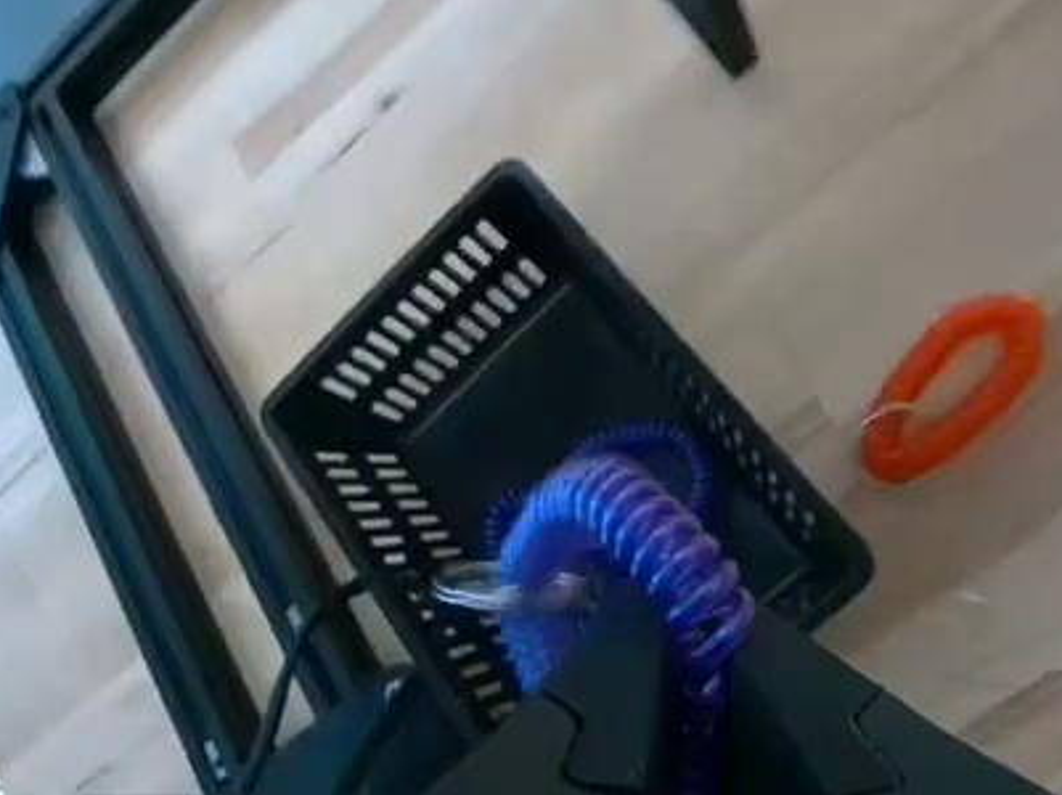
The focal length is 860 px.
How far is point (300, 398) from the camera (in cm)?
27.1
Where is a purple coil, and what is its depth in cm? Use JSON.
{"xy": [599, 510], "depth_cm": 10.3}
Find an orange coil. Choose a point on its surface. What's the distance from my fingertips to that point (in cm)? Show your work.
Where the fingertips would meet: pixel (670, 627), depth ≈ 11.0 cm
Orange coil: pixel (907, 454), depth ≈ 24.3 cm
Ahead = object depth − fingertip depth = 24.3 − 11.0 = 13.3 cm
Right of the fingertips ≈ 8.0 cm
Down from the fingertips ≈ -2.5 cm
Total distance = √(ahead² + right² + down²) = √(13.3² + 8.0² + (-2.5)²) = 15.7 cm
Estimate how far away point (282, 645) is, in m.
0.303
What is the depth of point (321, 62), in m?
0.345
